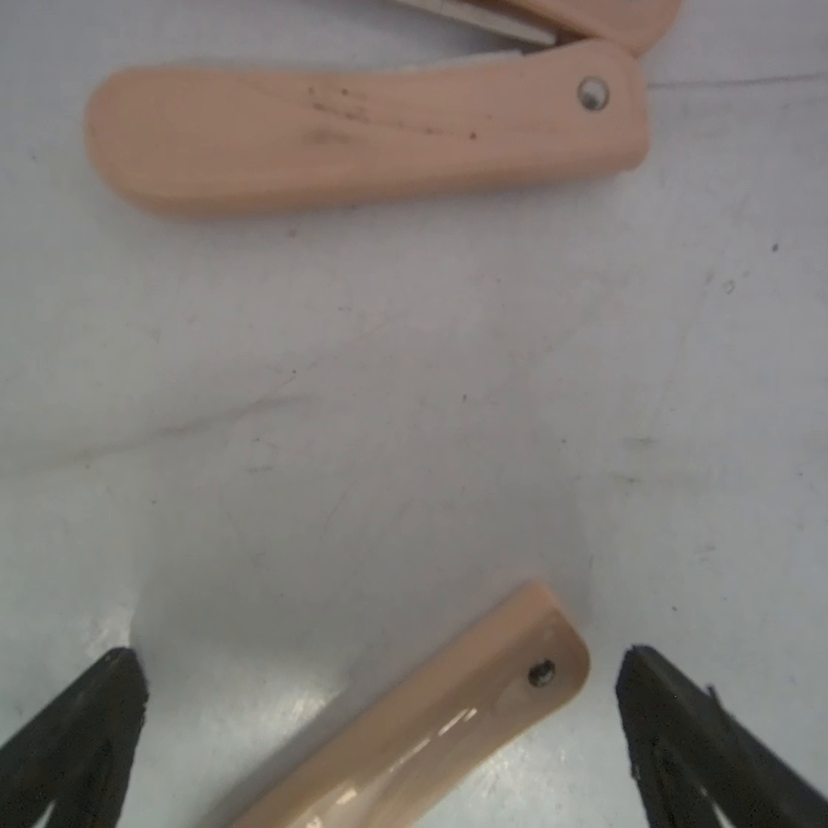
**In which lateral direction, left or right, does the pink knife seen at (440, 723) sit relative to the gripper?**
Right

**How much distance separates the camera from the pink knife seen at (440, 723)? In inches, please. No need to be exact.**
4 inches

